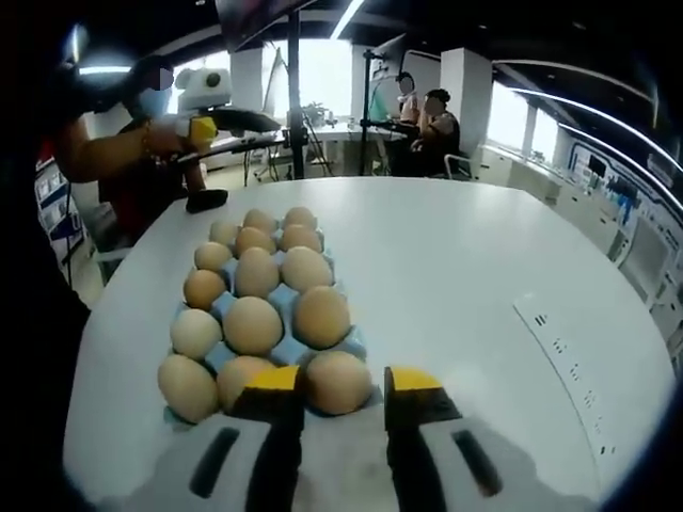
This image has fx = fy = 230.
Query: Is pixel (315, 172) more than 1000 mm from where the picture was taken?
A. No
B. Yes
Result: B
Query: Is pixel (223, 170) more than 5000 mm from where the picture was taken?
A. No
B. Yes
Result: A
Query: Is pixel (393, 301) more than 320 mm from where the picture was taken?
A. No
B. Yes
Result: A
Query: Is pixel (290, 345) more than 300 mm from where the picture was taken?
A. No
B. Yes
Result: A
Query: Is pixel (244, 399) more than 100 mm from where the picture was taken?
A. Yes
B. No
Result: B
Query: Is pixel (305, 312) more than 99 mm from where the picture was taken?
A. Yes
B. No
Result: A
